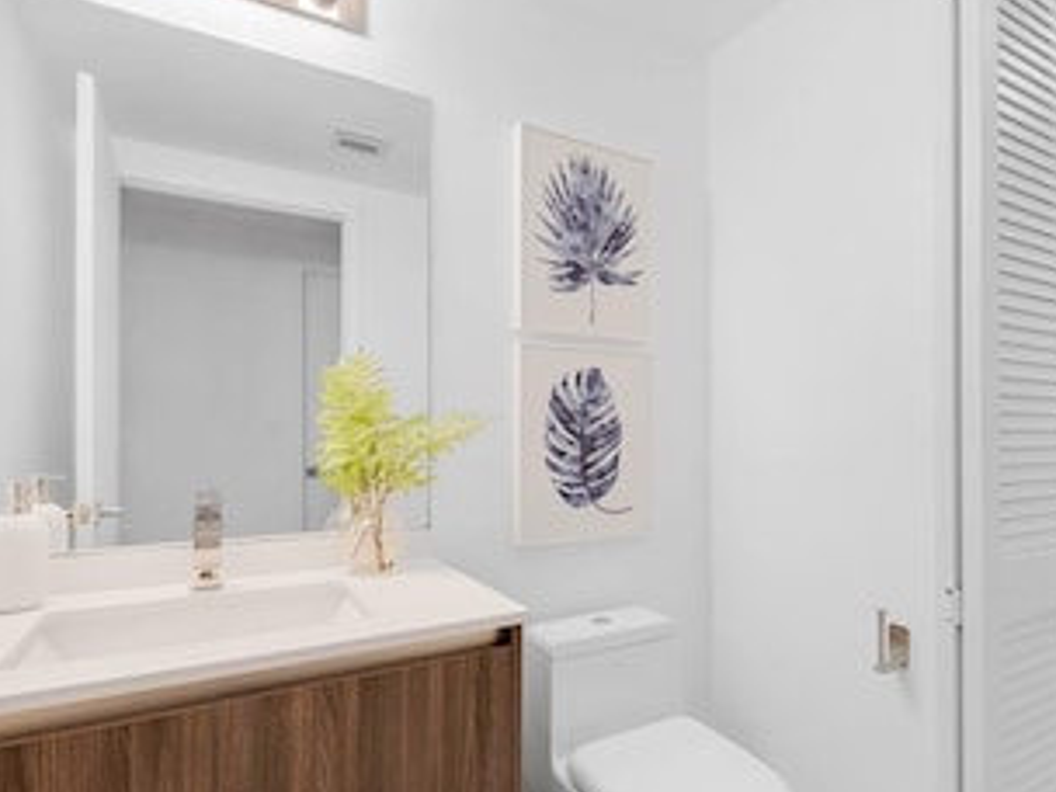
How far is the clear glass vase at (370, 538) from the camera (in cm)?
160.4
